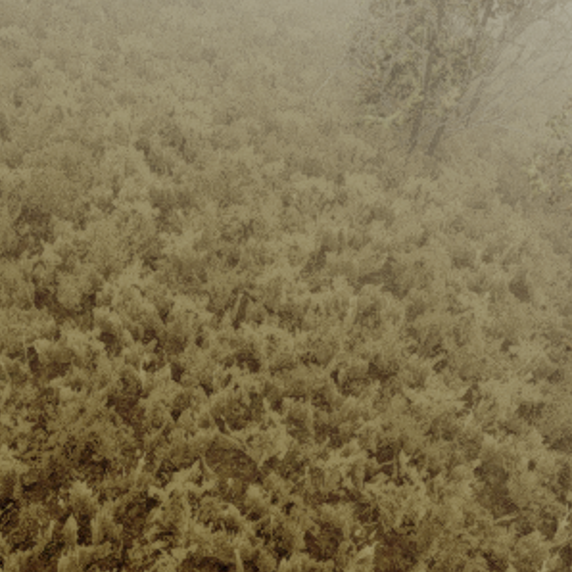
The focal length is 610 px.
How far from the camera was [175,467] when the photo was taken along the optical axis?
5.44 metres

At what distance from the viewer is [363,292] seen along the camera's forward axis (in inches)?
287

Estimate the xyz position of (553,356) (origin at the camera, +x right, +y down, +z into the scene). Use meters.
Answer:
(3.16, 0.80, 7.27)

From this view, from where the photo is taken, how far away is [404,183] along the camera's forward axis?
926 cm

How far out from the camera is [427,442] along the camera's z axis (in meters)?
5.46

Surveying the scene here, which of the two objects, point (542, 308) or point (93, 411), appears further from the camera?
point (542, 308)

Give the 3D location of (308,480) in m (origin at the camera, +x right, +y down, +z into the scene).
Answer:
(0.20, 1.65, 5.41)

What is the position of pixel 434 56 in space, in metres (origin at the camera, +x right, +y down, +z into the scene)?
(2.27, -3.51, 9.06)

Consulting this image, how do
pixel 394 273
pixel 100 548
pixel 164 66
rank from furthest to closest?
pixel 164 66
pixel 394 273
pixel 100 548

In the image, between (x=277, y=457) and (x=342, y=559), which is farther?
(x=277, y=457)

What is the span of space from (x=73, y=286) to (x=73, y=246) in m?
0.52

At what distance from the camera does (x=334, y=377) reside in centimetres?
649

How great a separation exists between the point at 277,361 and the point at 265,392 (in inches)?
17.1

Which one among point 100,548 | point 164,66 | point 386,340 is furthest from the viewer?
point 164,66

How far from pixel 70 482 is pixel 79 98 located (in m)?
6.32

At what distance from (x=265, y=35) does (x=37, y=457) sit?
31.8 ft

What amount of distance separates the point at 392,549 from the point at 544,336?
321 centimetres

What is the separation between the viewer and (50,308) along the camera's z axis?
6449mm

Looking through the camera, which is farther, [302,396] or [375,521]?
[302,396]

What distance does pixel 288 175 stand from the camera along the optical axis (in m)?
8.98

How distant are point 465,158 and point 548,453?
5207 mm

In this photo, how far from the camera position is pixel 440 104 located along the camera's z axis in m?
9.33

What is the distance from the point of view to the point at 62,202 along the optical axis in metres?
7.21
